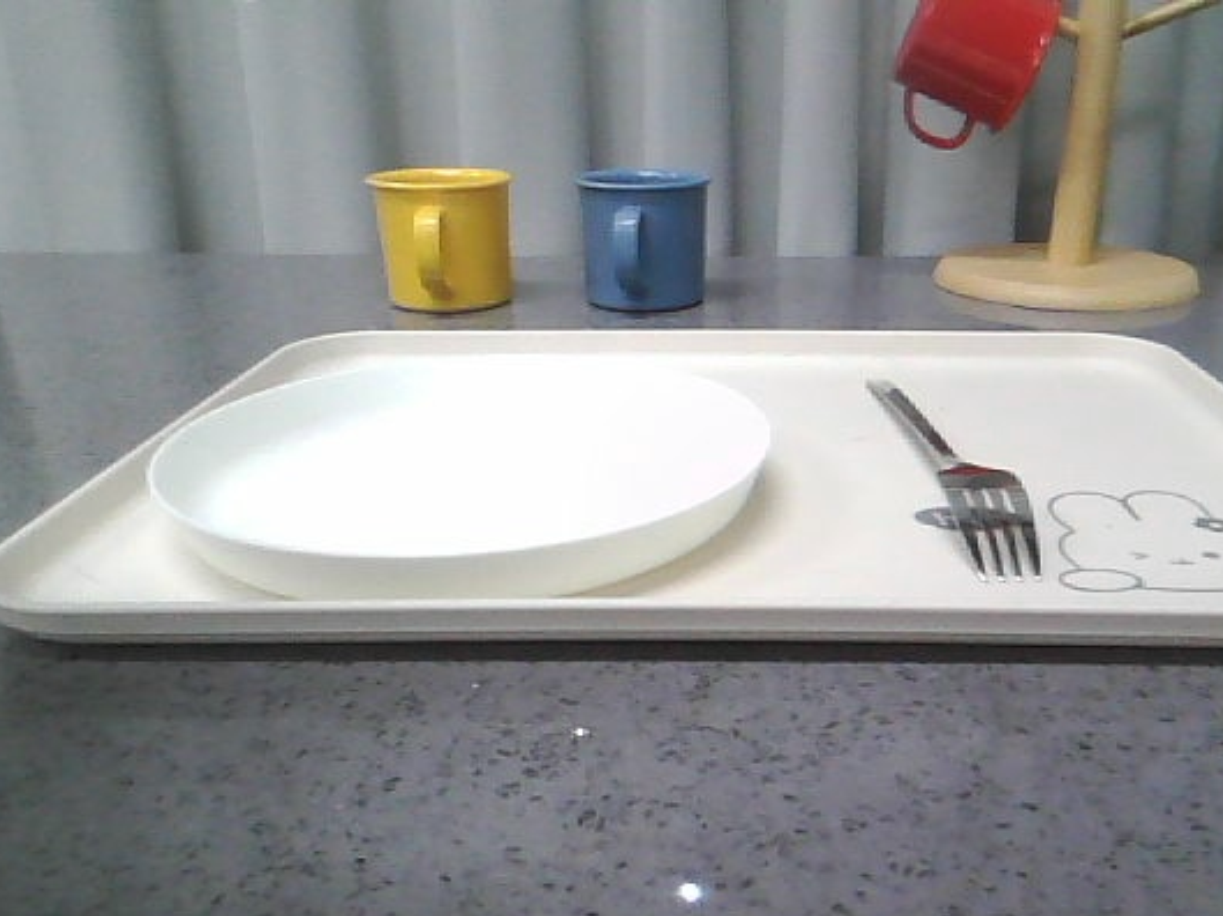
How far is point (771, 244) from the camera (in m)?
0.82
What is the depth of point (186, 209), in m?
0.82
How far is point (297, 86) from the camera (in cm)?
73.2
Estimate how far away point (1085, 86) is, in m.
0.63
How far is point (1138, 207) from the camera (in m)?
0.77
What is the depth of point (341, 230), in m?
0.77
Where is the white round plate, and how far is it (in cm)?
(257, 482), 37.0 cm
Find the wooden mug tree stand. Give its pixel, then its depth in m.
(1071, 274), 0.665 m
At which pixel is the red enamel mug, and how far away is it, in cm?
(979, 61), 60.9 cm
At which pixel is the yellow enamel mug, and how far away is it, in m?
(445, 230), 0.589 m
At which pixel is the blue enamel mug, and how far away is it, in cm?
(643, 232), 59.4 cm
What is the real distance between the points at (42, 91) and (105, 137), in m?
0.04
